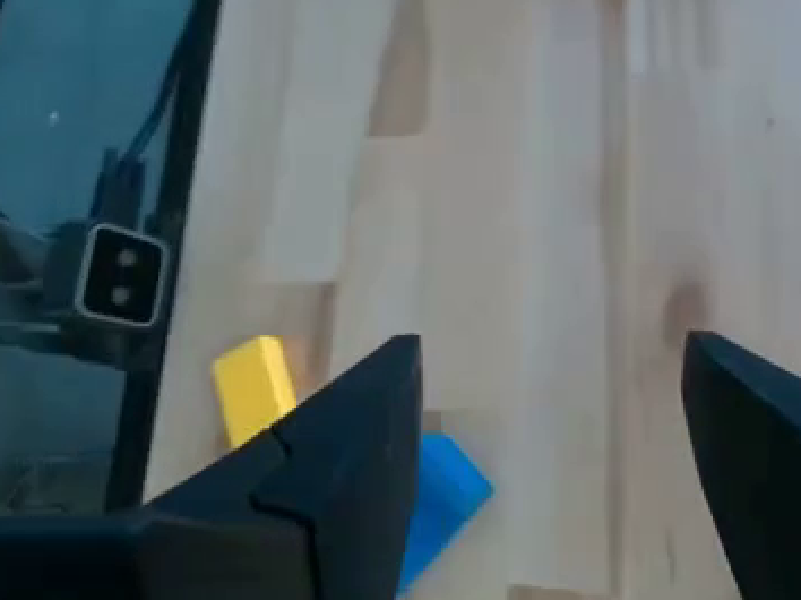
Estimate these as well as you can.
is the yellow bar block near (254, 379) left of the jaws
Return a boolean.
true
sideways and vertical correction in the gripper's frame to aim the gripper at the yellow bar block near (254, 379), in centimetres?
11.5 centimetres left; 11.7 centimetres down
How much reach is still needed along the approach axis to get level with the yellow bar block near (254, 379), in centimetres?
~18.6 centimetres
